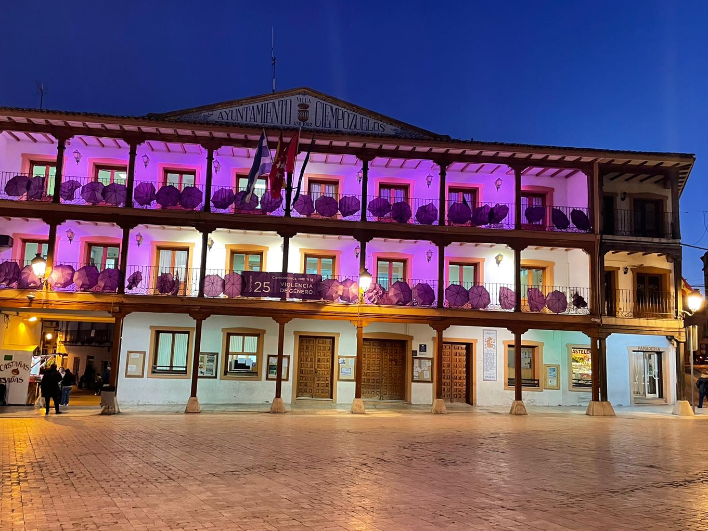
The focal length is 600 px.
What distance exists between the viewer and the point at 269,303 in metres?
20.4

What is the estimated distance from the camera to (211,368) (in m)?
21.7

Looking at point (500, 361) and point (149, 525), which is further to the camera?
point (500, 361)

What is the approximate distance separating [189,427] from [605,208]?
57.6ft

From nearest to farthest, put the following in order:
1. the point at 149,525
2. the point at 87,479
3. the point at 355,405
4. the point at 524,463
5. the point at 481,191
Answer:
the point at 149,525
the point at 87,479
the point at 524,463
the point at 355,405
the point at 481,191

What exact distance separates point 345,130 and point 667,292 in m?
14.0

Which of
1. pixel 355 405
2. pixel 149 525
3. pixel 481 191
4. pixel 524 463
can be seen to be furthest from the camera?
pixel 481 191

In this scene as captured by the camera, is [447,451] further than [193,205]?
No

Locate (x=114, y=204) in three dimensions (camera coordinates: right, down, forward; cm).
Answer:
(-818, -210, 2029)

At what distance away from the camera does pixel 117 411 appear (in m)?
18.6

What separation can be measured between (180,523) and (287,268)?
608 inches

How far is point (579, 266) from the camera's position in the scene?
23262mm

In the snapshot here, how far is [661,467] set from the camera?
10.5m

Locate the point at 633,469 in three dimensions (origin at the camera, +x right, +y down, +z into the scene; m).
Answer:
(4.73, 3.46, 10.26)

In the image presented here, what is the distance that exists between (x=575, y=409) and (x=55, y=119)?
21104 mm

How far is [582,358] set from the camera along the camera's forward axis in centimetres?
2375

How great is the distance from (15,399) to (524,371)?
60.7 feet

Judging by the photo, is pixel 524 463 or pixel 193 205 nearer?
pixel 524 463

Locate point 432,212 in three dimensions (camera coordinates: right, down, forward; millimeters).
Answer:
(2807, -1882, 21569)

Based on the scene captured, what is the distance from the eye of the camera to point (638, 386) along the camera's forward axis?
80.8 ft

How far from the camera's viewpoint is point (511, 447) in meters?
12.6

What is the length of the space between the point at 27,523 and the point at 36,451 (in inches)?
214

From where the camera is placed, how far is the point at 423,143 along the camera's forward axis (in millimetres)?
21481
